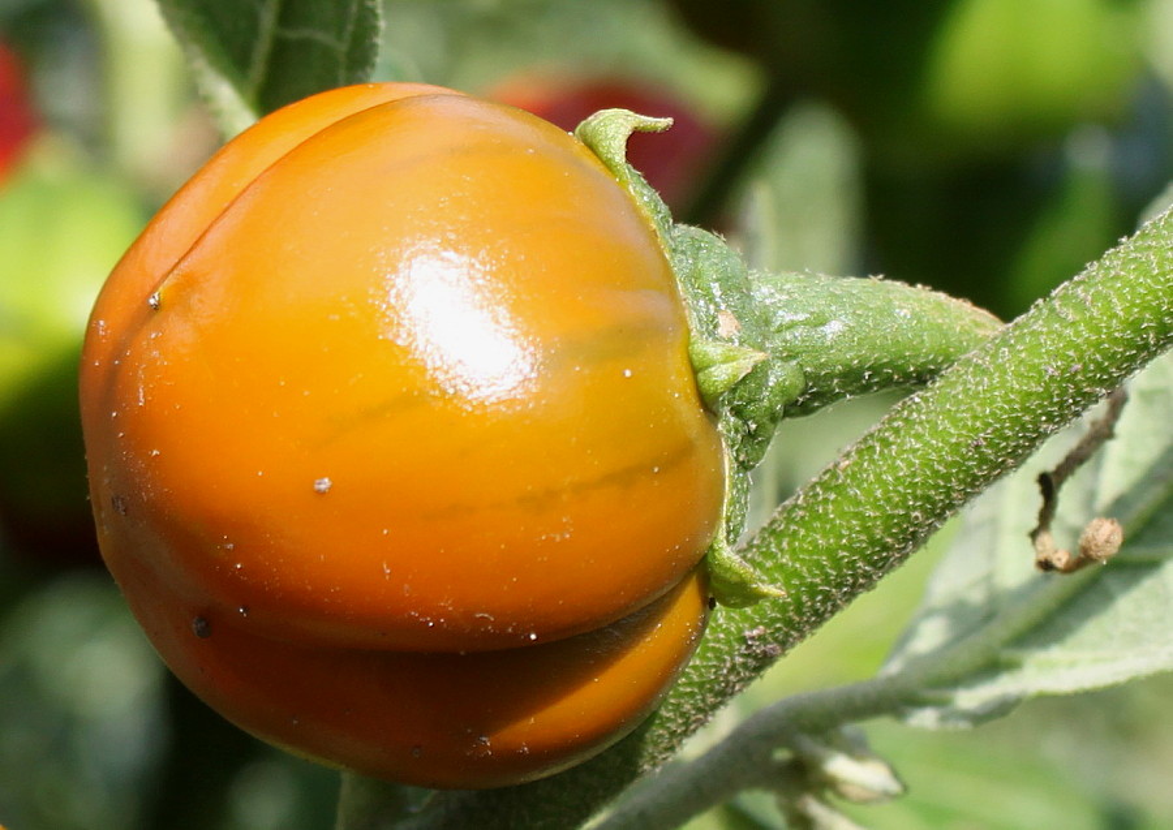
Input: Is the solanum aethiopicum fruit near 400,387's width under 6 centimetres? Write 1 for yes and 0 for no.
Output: 1
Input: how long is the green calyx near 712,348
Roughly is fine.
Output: about 4 centimetres
